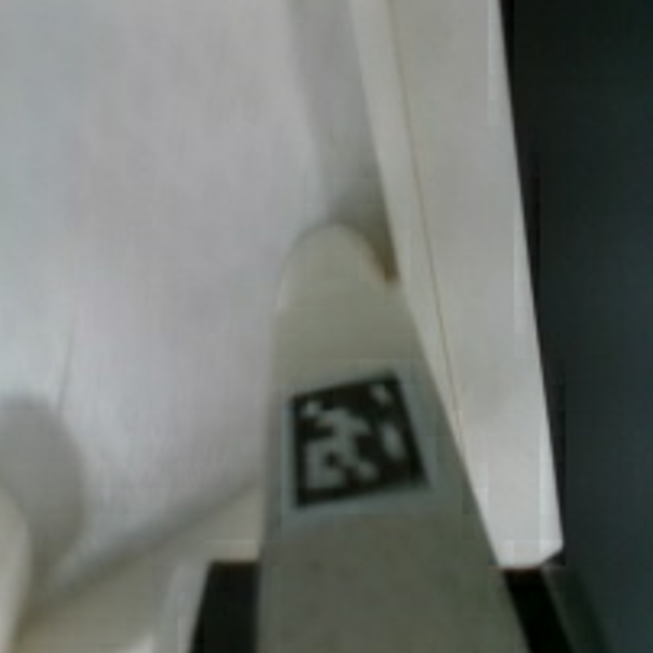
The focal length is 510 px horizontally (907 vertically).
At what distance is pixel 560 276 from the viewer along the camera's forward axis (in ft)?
0.484

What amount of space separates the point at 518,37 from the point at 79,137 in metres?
0.116

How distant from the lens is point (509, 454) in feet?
0.417

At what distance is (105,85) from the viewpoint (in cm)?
13.3

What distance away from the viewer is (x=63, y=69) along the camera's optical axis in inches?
5.18

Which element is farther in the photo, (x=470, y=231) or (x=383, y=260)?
(x=383, y=260)

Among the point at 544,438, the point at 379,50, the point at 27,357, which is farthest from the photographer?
the point at 27,357

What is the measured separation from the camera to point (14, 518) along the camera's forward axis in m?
0.155

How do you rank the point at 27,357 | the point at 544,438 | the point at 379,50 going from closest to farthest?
the point at 379,50
the point at 544,438
the point at 27,357

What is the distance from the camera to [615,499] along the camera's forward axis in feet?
0.538

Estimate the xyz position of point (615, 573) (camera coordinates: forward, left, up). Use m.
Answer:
(0.170, -0.097, -0.047)

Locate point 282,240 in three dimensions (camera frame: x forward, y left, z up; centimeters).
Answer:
(14.2, 1.2, 1.3)

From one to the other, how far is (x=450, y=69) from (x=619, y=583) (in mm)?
125

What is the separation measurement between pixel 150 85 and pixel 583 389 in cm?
13.4

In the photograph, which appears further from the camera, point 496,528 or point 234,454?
point 234,454

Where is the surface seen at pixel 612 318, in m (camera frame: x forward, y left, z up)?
(0.151, -0.085, 0.001)

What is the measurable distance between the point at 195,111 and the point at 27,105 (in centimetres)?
4.3

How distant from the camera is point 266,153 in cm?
13.7

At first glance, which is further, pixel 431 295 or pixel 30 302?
pixel 30 302

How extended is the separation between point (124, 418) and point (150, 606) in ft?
0.103

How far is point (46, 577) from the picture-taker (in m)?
0.163

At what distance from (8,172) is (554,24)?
0.145m

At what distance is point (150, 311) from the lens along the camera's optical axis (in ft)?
0.478
